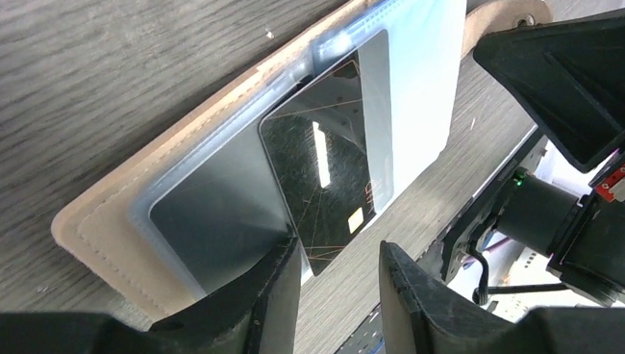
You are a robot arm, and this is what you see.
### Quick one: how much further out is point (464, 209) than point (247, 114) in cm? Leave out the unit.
23.7

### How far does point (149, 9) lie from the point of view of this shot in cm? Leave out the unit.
8.6

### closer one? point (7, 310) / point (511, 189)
point (7, 310)

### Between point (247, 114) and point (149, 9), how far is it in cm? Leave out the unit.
3.3

